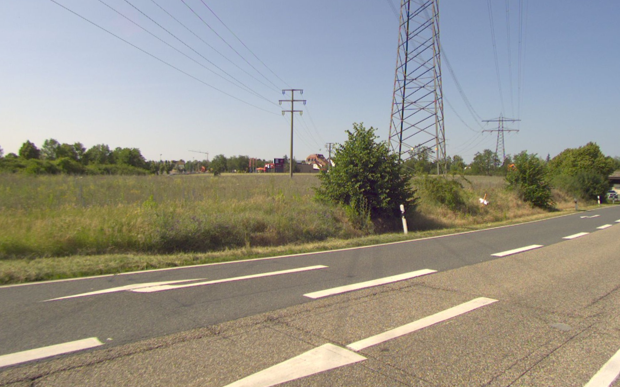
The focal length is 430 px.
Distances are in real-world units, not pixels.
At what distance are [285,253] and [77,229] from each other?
4.83m

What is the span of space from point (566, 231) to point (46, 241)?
54.6 ft

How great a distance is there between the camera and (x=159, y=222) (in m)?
10.9

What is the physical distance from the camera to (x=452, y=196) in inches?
951

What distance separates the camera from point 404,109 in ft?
185

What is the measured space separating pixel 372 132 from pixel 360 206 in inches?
137

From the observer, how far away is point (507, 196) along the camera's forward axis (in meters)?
33.1

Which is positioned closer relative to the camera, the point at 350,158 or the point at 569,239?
the point at 569,239

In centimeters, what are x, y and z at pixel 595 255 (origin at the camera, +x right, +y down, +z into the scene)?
(658, 138, 1007)

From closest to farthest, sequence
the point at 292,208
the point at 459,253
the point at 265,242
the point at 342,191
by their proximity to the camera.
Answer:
the point at 459,253 < the point at 265,242 < the point at 292,208 < the point at 342,191

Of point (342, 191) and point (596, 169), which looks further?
point (596, 169)

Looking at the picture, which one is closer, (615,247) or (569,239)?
(615,247)

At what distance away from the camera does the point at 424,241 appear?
13.1 m

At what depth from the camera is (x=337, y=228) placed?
50.2 feet

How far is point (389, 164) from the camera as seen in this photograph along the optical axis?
1719cm

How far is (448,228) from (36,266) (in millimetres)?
13911

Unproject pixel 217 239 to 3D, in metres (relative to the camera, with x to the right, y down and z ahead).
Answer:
(-2.50, 1.21, 11.66)

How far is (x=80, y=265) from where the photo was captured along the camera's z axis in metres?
8.16

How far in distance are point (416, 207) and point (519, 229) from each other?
4211mm

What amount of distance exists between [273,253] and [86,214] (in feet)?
18.5

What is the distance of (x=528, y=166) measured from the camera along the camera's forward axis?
36.2 metres

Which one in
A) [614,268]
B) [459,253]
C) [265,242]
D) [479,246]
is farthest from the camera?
[265,242]

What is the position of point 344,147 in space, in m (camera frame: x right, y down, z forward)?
(1.47, -1.88, 18.09)
